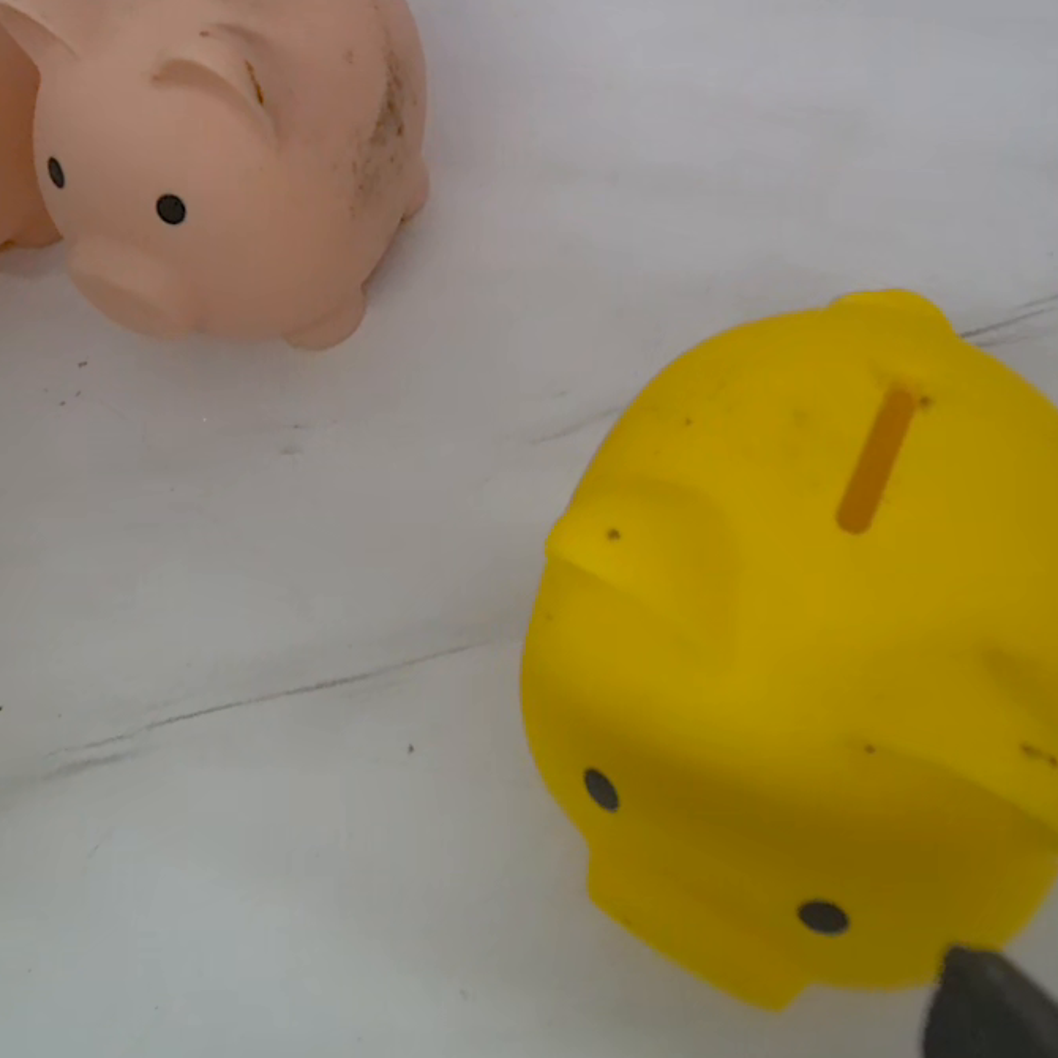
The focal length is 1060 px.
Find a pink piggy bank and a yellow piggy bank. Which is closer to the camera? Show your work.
Pink piggy bank: pixel (236, 81), depth ~ 23.4 cm
Yellow piggy bank: pixel (825, 640), depth ~ 15.1 cm
Depths: 15.1 < 23.4
Closer: yellow piggy bank
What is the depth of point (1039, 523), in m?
0.165
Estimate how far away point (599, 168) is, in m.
0.340
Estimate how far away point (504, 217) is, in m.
0.337
